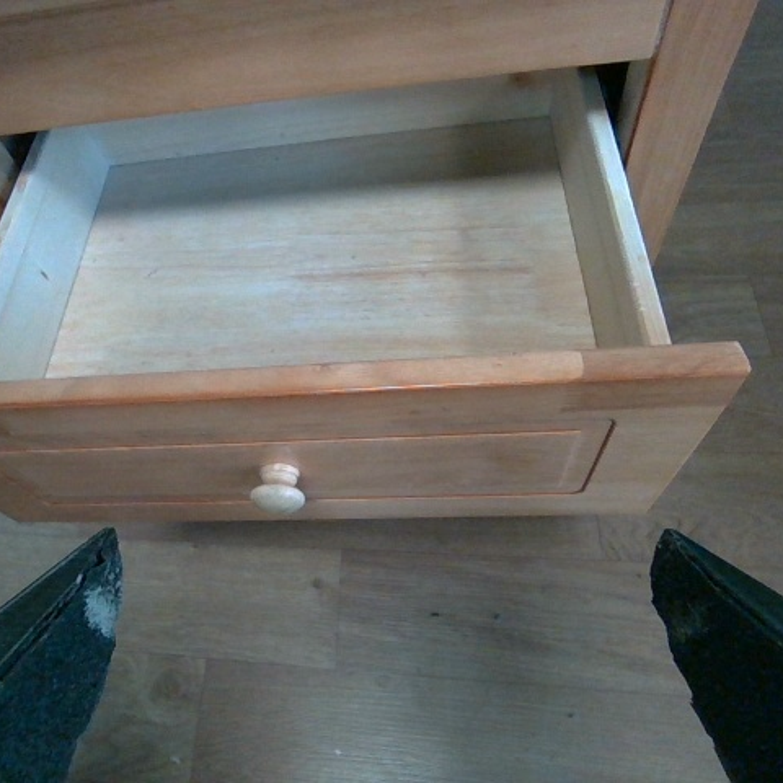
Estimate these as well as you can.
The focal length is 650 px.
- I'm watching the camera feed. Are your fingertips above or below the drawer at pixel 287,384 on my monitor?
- The fingertips appear below the drawer at pixel 287,384 in the image.
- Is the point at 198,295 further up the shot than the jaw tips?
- Yes.
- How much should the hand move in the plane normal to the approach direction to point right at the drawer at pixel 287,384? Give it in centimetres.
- Shift 2.1 centimetres to the left and 4.8 centimetres down.
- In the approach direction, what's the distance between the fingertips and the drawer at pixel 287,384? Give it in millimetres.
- About 140 millimetres along the axis.
